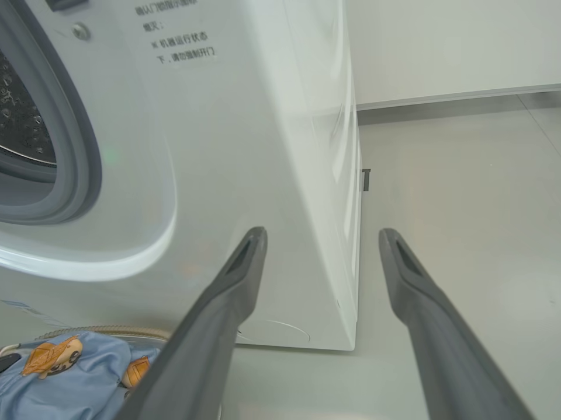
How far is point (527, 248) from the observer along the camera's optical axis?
0.442 m

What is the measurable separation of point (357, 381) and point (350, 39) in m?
0.685

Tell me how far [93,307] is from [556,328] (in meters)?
0.634

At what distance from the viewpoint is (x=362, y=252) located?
0.529m

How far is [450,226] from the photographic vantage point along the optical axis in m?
0.517

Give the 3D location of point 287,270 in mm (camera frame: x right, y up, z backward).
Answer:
(6, -53, -249)

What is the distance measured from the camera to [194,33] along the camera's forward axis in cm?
12.1

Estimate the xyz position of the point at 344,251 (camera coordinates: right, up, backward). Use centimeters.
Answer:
(7.1, -4.6, -31.8)

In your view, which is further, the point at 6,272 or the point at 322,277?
the point at 6,272

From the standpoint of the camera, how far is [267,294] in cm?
29.0

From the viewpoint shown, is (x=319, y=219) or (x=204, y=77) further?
(x=319, y=219)

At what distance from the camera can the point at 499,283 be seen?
0.418 metres

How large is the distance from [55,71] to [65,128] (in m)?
0.037

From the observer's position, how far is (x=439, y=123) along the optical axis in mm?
754

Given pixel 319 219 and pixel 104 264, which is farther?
pixel 104 264

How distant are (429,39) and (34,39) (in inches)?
28.19

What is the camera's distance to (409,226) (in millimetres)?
544

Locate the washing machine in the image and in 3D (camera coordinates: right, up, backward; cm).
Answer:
(241, 145), at (-2.1, 3.5, -15.9)

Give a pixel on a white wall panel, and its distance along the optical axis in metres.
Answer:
[463, 47], 0.610 metres
